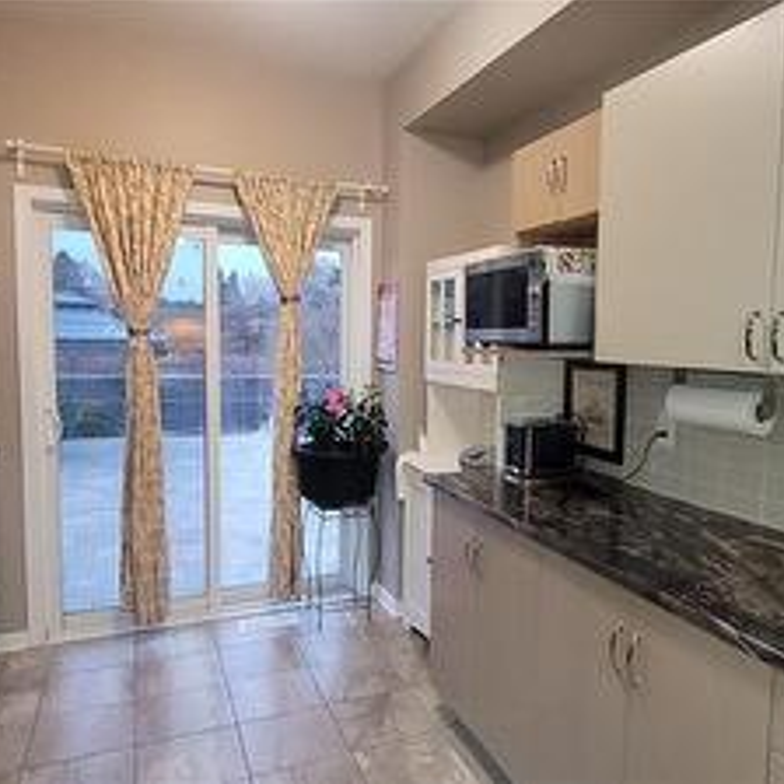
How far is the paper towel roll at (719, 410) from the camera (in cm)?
190.8
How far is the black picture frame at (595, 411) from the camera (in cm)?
252.7
